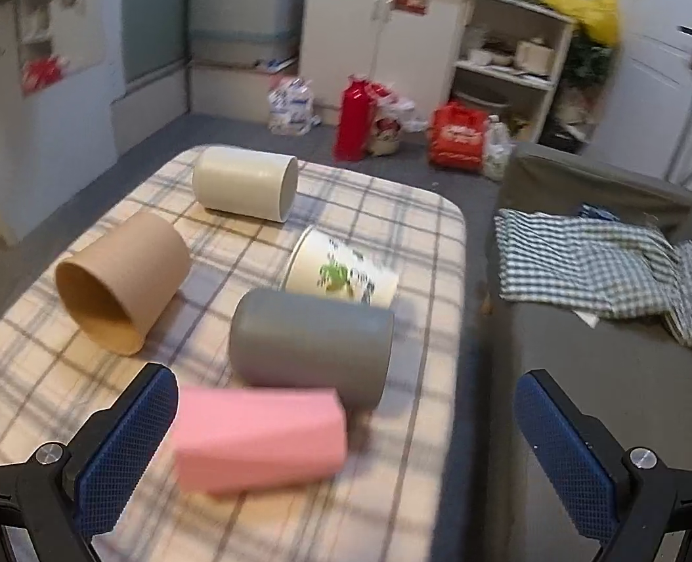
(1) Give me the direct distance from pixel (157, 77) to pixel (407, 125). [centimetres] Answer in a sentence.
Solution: The actual distance between pixel (157, 77) and pixel (407, 125) is close to 118.1 centimetres.
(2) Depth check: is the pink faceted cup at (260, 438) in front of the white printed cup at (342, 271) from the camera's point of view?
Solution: Yep
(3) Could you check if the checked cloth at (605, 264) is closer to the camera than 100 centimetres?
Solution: Yep
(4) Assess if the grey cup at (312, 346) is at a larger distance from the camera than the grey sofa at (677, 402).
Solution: Nope
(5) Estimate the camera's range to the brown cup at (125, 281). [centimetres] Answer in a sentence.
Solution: The brown cup at (125, 281) sits 24.7 centimetres from the camera.
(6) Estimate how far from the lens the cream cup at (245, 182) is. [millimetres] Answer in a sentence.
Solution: From the lens, the cream cup at (245, 182) is about 386 millimetres away.
